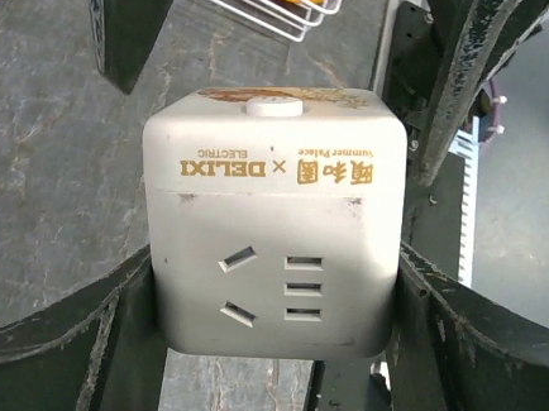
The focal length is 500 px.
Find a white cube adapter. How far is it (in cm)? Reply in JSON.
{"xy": [277, 184], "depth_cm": 10.0}
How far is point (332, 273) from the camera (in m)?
0.11
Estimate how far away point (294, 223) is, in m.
0.10
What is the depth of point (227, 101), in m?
0.12
